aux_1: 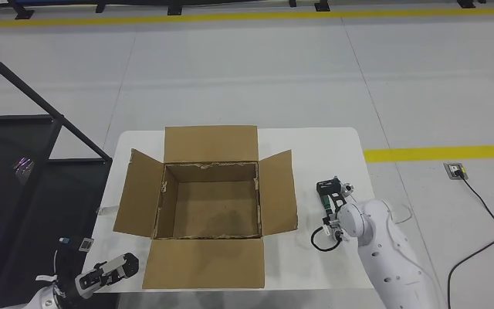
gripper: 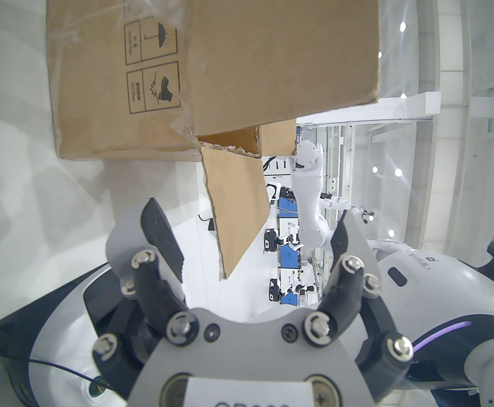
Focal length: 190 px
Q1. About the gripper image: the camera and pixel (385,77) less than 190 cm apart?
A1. No

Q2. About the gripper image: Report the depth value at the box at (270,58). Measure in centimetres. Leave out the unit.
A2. 9.5

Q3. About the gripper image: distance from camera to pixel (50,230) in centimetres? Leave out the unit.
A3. 17.2

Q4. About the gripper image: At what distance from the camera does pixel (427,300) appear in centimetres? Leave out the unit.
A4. 32.5

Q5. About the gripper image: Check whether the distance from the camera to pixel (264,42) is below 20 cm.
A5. Yes

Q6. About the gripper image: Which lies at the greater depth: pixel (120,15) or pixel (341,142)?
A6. pixel (341,142)

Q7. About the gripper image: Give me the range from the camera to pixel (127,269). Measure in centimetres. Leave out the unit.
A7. 8.4

